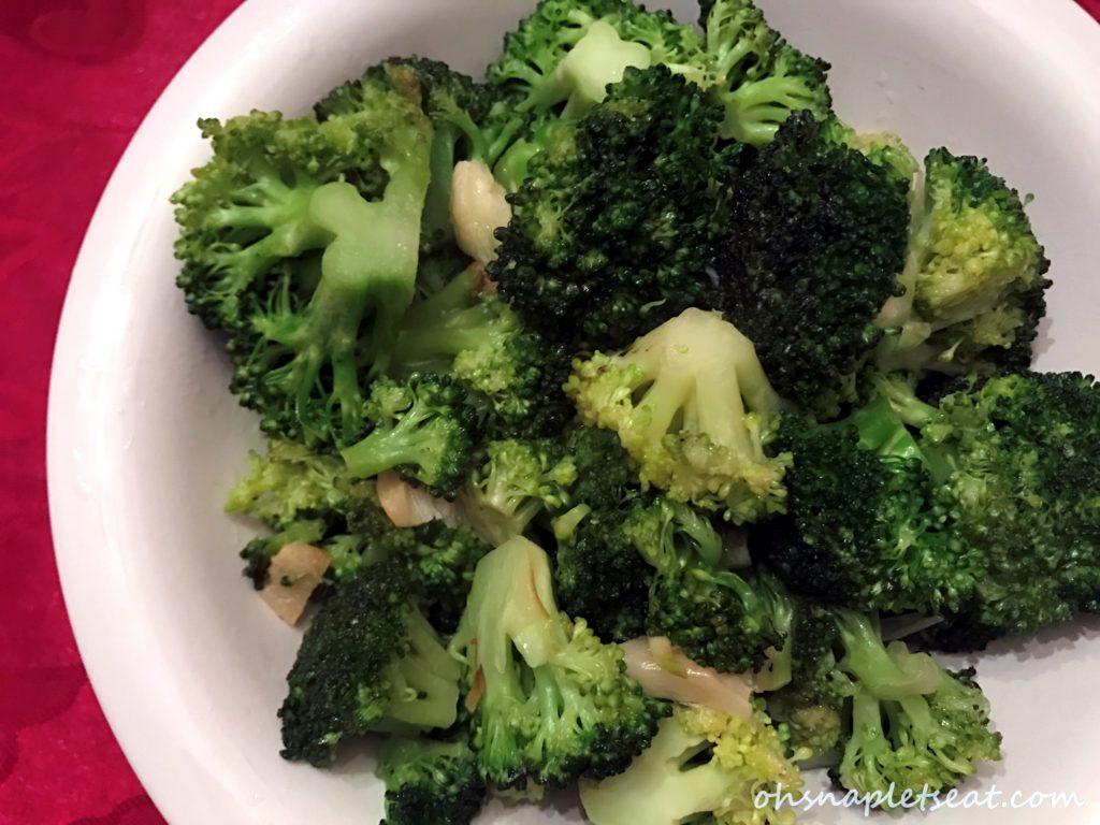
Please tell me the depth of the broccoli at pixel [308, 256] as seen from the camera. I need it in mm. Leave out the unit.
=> 266
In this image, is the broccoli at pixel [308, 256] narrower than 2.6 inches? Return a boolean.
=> true
